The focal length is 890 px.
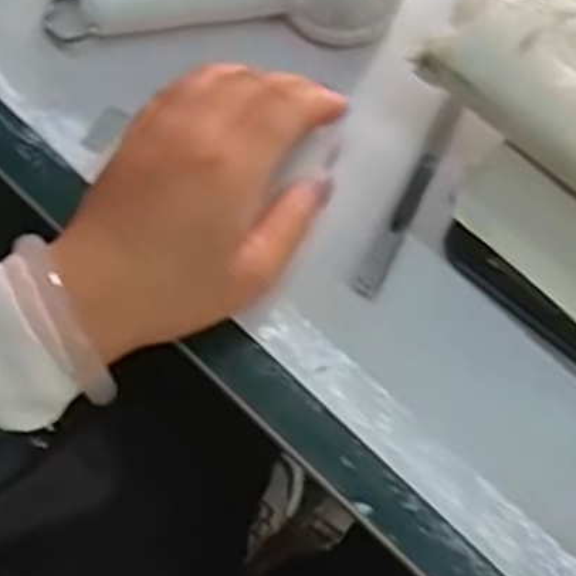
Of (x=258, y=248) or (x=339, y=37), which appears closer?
(x=258, y=248)

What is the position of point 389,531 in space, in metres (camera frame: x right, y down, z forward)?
(0.039, 0.094, 0.356)

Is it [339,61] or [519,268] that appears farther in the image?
[339,61]

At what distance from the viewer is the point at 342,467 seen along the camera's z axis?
366mm

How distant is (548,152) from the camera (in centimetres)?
35.4

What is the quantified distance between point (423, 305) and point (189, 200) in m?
0.117

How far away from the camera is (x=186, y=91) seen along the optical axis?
0.355m

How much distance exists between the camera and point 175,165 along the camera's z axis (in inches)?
12.98

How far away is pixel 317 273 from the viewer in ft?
1.254

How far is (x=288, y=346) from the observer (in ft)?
1.218

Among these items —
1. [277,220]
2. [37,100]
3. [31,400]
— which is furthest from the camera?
[37,100]

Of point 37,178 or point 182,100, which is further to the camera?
point 37,178

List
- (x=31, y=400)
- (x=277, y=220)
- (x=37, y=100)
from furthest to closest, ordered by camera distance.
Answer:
(x=37, y=100), (x=277, y=220), (x=31, y=400)

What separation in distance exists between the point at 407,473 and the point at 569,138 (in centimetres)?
14.6

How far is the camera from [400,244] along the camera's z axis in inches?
15.17

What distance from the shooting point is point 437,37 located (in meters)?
0.358

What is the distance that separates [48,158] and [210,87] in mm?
90

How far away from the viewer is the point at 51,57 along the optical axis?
0.403 meters

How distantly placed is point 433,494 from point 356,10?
211mm

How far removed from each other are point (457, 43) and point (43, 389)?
0.212m

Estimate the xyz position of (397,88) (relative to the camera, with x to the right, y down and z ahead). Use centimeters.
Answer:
(5.1, -9.2, 40.5)

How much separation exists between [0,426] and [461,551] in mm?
182

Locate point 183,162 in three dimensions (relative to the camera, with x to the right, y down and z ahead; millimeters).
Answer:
(-39, -47, 330)
